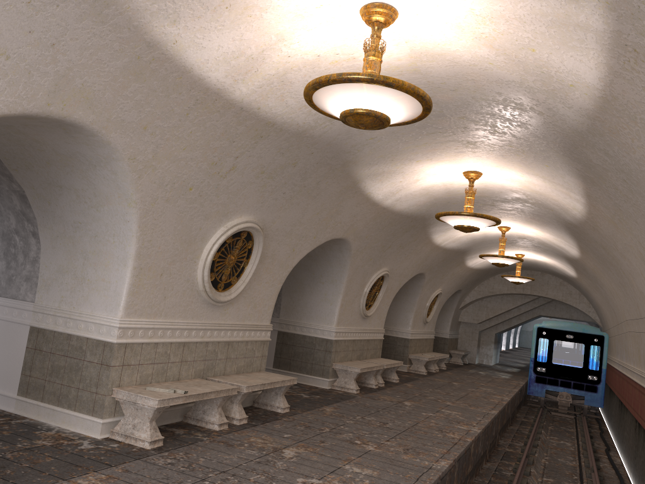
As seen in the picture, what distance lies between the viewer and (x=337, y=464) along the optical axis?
19.6 feet

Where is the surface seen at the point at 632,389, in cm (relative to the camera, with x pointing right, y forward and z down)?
(648, 1169, 308)

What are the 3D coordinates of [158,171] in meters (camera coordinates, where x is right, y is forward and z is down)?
(-1.63, 5.56, -0.70)

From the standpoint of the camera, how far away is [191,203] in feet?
20.5

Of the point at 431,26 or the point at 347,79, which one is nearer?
the point at 347,79

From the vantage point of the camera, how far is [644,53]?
10.8 ft

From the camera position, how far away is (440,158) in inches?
321

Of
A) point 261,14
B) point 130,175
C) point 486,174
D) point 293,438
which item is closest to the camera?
point 261,14

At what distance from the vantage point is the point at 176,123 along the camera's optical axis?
526 cm

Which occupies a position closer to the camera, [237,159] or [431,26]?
[431,26]

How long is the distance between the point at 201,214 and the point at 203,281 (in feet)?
3.04

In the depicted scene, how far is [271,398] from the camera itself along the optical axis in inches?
329

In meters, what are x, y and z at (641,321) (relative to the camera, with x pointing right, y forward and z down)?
(5.57, 9.75, 1.39)

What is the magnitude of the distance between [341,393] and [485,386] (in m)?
6.48

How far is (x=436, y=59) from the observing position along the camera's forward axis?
16.7ft

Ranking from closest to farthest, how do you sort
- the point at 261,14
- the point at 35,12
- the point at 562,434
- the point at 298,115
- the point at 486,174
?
1. the point at 35,12
2. the point at 261,14
3. the point at 298,115
4. the point at 486,174
5. the point at 562,434

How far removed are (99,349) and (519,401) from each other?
13.7 meters

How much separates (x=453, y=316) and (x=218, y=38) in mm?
19382

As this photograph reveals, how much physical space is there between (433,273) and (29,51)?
1363 cm

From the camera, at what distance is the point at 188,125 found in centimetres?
538

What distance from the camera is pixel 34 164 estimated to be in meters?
5.73

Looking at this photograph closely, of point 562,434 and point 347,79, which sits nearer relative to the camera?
point 347,79

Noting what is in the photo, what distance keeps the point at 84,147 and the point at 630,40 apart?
4.40 meters
